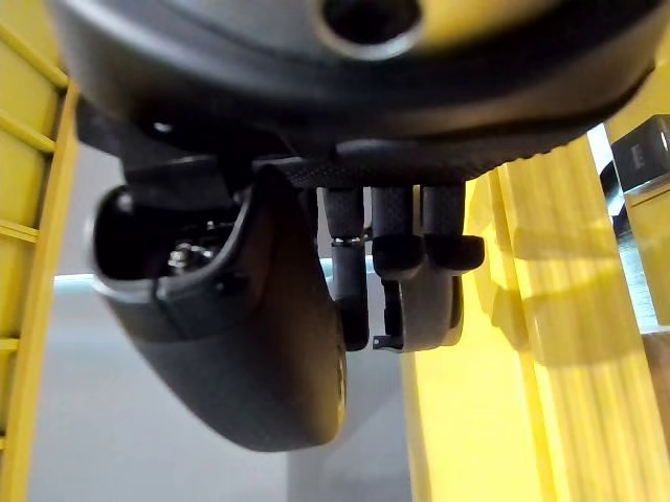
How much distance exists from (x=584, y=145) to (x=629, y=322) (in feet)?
0.244

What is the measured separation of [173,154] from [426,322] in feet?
0.295

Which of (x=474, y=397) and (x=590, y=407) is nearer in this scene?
(x=590, y=407)

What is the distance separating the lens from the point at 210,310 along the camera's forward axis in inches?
1.79

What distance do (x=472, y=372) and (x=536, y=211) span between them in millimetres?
94

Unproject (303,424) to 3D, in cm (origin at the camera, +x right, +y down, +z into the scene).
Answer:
(-0.8, 3.6, 6.7)

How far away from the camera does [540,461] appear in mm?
122

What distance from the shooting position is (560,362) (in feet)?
0.395

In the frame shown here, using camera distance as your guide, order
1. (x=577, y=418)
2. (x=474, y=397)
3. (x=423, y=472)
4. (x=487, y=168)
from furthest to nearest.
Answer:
1. (x=423, y=472)
2. (x=474, y=397)
3. (x=577, y=418)
4. (x=487, y=168)

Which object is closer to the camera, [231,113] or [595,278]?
[231,113]

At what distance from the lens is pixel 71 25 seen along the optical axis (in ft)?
0.138

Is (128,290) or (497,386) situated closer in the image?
(128,290)

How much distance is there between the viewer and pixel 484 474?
16.3cm

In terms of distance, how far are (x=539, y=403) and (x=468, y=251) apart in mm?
71

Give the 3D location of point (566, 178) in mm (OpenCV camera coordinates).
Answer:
(93, -32, 130)

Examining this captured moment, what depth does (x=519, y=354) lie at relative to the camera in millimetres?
130

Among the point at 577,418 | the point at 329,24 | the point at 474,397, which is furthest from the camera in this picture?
the point at 474,397

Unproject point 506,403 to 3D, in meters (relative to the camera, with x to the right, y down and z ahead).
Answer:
(0.073, 0.066, 0.140)

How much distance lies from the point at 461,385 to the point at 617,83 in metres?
0.181

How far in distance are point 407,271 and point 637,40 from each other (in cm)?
6.8

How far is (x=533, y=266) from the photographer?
0.413ft

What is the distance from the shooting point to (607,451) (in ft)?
0.379

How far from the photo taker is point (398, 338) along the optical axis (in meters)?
0.109
